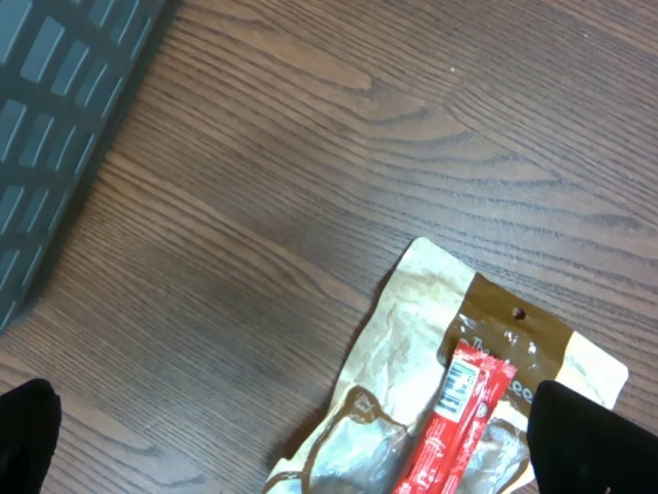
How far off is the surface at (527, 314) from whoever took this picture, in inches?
11.3 in
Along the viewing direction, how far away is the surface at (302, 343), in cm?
29.2 cm
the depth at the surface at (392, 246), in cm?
29.1 cm
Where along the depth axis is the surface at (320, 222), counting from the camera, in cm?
29.1 cm
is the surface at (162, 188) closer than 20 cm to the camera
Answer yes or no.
no
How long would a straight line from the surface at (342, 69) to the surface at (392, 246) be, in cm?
11.9 cm
